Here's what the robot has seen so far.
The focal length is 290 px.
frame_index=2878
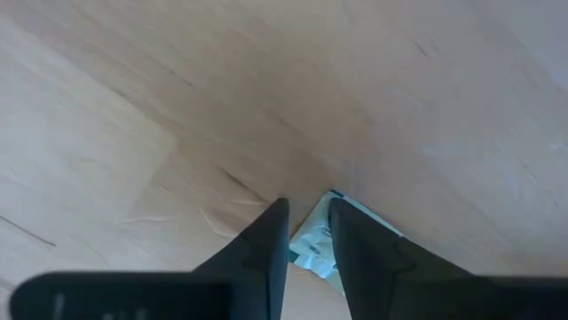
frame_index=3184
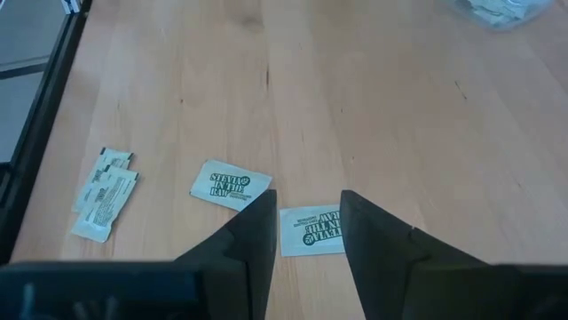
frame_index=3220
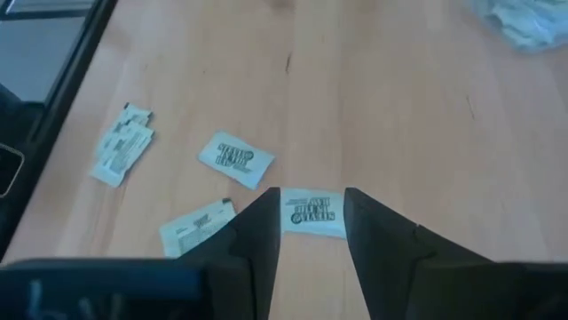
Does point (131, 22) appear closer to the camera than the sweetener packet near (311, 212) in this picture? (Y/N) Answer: N
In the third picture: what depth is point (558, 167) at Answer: 8.8 in
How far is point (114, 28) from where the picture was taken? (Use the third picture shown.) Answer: 13.9 in
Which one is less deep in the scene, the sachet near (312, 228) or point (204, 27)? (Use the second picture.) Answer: the sachet near (312, 228)
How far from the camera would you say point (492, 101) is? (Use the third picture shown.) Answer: 10.0 in
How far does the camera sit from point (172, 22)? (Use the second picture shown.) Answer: 13.8 in
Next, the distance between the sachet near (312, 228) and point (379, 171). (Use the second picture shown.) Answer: 2.7 in
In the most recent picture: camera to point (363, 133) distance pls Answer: 10.0 in
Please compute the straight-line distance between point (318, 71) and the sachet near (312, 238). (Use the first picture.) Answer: 2.3 in
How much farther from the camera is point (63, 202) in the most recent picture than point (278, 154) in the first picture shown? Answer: 6.3 in
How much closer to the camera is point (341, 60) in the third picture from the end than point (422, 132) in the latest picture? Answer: 6.4 in
